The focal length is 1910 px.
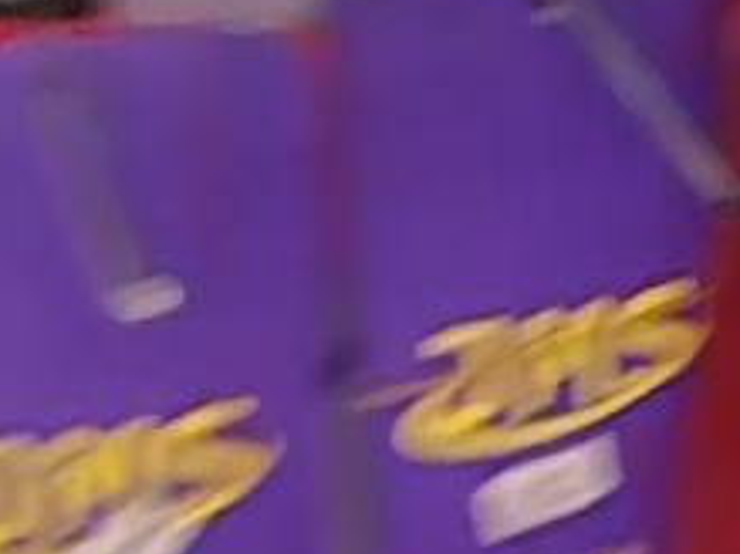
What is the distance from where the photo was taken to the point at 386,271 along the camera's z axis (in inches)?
14.43

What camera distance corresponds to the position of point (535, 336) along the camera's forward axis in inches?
14.66

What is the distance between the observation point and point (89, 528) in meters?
0.356

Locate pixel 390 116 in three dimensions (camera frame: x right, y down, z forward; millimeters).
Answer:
(4, -28, 336)

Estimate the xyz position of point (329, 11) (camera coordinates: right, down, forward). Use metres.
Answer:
(-0.007, -0.046, 0.335)

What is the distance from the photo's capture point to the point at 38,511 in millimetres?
351

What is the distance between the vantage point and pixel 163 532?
0.359 meters

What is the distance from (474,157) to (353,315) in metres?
0.046

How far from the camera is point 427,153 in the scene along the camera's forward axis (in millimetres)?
345

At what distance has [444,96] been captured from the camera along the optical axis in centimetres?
33.7

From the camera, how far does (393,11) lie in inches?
13.21

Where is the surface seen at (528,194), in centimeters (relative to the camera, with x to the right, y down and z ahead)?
(3.0, -1.6, 35.8)

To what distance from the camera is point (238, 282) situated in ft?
1.182

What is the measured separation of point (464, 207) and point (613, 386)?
0.182 feet
